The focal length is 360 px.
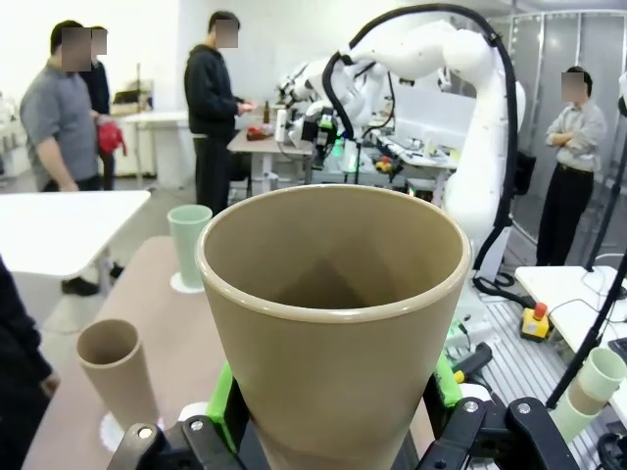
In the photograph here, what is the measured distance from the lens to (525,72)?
281.8 cm

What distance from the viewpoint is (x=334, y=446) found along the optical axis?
96 millimetres

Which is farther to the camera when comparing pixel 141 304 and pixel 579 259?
pixel 579 259

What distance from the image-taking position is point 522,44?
9.091 ft

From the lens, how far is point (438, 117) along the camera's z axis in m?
2.153

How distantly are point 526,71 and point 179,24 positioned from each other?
135.32 inches

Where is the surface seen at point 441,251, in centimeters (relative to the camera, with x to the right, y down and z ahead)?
(4.2, 0.3, 11.0)

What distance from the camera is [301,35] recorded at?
3.987m

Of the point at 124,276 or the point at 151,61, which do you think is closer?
the point at 124,276

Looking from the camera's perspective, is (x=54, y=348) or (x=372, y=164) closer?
(x=54, y=348)

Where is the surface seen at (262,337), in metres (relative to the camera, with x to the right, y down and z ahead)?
(-0.011, 0.021, 0.076)

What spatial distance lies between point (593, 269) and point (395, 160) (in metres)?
1.372

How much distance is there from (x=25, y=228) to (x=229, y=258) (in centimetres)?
114.6

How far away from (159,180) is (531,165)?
12.060 feet

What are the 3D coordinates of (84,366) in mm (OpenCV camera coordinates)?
(-246, 136, 311)

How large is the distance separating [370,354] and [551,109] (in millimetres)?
3506

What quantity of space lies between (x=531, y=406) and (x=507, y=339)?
0.922m

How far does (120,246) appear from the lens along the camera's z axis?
2.494 m

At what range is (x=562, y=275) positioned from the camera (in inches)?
39.03

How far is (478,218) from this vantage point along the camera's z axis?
0.654 m

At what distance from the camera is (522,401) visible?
0.086 meters

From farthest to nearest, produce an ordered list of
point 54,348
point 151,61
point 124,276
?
point 151,61, point 54,348, point 124,276

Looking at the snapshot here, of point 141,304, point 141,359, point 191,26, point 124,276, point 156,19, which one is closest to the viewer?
point 141,359
